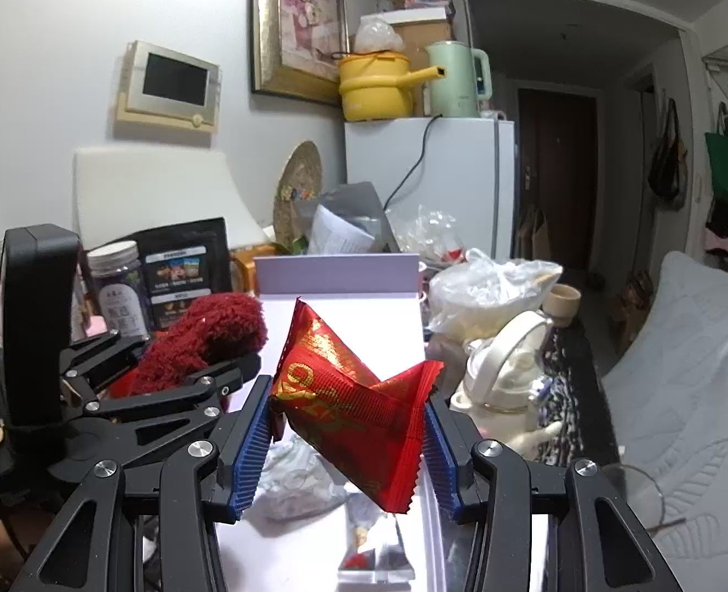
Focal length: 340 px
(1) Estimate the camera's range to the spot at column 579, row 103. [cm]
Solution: The depth is 259.0 cm.
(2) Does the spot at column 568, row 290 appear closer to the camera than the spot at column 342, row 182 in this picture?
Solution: Yes.
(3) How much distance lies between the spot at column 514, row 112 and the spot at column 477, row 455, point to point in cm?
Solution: About 384.5 cm.
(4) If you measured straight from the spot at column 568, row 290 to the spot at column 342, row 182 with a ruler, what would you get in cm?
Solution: Looks like 84.0 cm.
